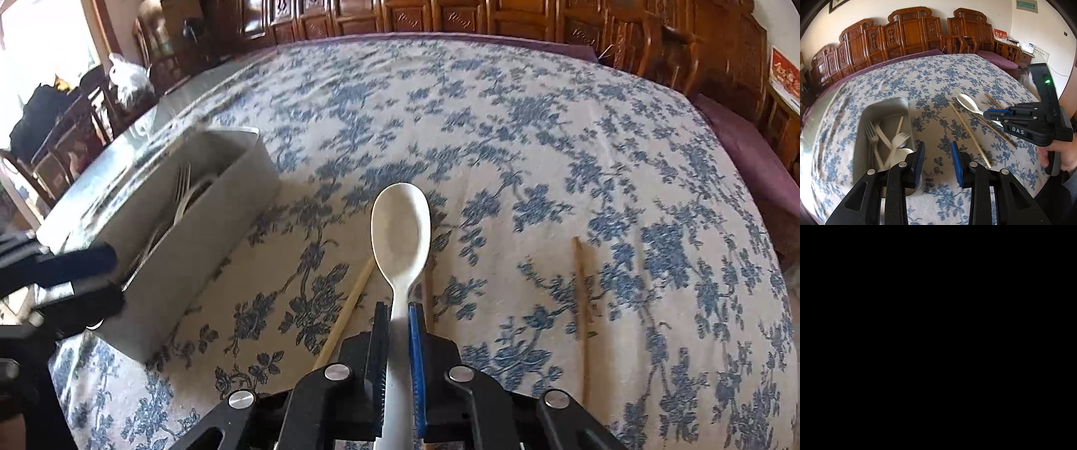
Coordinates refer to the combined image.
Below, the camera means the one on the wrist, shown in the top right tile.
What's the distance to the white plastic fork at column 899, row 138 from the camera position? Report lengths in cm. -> 20 cm
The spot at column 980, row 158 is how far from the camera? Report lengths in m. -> 0.19 m
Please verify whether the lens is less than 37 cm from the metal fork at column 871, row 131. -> yes
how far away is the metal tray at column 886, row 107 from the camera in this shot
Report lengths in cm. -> 25 cm
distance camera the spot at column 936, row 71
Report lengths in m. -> 0.44 m
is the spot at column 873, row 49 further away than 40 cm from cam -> yes
